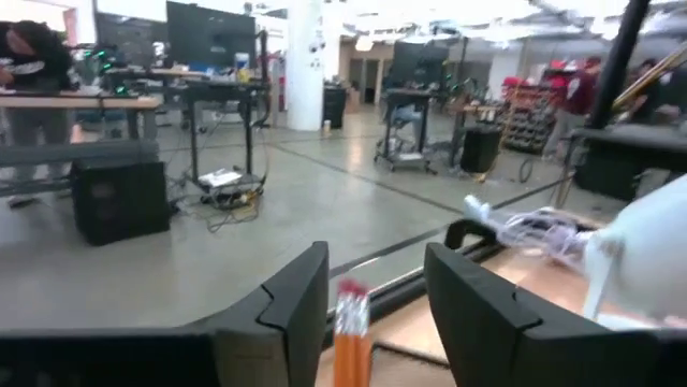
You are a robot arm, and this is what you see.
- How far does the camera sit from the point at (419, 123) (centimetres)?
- ~378 cm.
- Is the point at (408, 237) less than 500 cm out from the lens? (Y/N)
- Y.
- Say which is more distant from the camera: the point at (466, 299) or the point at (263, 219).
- The point at (263, 219).
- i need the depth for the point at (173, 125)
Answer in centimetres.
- ~393 cm.
